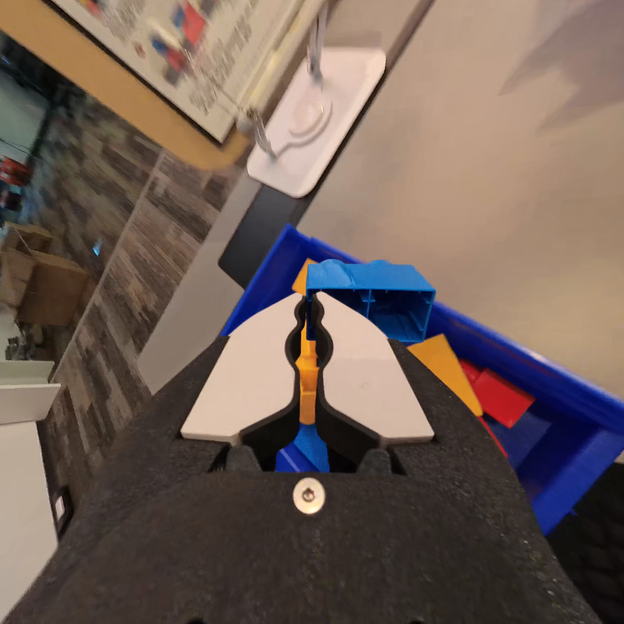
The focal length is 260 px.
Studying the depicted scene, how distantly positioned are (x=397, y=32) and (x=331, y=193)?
0.782 ft

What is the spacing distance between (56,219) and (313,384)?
16.007 feet

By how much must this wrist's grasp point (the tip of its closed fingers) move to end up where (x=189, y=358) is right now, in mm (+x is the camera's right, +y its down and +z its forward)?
(-212, 89, 312)

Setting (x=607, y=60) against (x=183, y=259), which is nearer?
(x=607, y=60)

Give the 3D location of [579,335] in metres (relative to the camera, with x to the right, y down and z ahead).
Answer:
(0.223, 0.020, 0.218)

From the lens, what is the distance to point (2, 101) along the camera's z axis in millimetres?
4281

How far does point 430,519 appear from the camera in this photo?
47mm

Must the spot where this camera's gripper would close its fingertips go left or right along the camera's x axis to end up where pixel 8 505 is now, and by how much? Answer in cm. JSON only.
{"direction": "left", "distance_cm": 216.9}

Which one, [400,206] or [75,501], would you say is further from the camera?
[75,501]

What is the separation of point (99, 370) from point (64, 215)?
2.524 metres

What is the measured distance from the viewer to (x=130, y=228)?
2.313 metres

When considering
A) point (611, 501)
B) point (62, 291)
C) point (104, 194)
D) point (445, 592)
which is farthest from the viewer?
point (104, 194)

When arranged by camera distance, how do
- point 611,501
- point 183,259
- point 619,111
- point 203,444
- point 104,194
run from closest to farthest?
point 203,444 < point 611,501 < point 619,111 < point 183,259 < point 104,194

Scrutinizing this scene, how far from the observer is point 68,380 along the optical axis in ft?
7.860

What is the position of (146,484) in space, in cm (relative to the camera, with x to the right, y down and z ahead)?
(-3.4, 3.5, 5.4)

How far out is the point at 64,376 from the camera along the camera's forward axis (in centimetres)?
245.1

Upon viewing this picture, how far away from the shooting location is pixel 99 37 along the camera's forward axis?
21.0cm

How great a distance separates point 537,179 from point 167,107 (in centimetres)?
36.1

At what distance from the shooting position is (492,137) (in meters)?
0.280

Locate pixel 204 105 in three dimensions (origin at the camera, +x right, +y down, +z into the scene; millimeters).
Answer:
(-105, -202, 256)

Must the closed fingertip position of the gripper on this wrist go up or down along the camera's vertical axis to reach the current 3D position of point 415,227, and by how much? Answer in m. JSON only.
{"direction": "up", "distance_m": 0.090}

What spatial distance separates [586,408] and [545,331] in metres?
0.088

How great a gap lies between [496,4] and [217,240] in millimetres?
481

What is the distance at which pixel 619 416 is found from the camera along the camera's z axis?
0.460ft

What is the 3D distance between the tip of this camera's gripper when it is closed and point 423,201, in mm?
238

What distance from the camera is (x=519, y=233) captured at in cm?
25.3

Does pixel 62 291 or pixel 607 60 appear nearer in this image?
pixel 607 60
